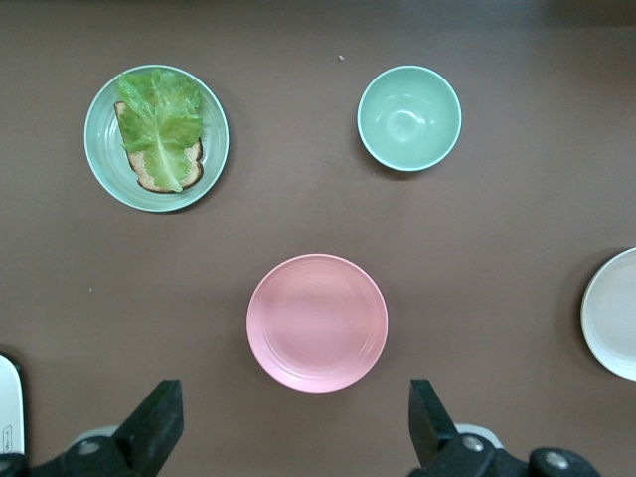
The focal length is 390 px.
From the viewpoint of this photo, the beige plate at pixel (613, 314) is 54 cm away.
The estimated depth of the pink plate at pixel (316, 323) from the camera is 56 cm.
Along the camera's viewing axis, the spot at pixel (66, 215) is 56 cm out.
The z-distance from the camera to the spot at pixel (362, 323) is 56 cm.
